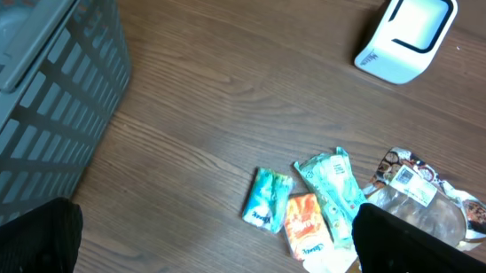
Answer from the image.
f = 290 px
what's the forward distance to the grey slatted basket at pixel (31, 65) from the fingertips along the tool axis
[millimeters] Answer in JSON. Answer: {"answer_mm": 87}
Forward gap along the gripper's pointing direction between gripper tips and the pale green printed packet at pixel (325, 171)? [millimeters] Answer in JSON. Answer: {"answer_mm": 256}
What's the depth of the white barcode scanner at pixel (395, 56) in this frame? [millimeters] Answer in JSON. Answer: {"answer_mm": 411}
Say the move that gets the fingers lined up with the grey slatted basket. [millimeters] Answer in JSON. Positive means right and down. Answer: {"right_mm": -104, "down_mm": -26}
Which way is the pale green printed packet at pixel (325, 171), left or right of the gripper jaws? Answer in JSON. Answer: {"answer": "right"}
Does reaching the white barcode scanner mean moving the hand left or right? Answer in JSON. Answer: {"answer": "right"}
